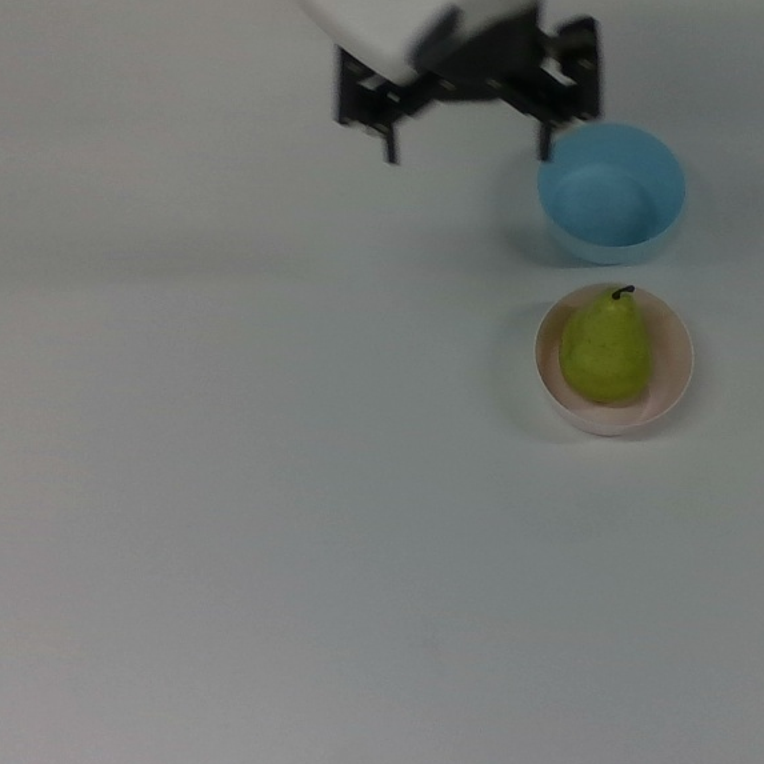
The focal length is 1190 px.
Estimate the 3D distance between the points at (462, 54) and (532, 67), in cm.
6.4
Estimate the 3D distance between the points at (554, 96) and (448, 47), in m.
0.12
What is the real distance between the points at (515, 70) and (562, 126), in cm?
5.8
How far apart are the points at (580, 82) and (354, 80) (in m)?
0.12
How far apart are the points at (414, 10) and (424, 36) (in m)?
0.01
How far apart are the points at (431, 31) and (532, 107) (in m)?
0.14
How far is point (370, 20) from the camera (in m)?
0.52
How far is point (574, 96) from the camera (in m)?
0.68
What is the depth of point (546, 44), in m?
0.64
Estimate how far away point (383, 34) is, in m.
0.52
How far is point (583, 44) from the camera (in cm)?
63.3
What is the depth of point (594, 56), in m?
0.63
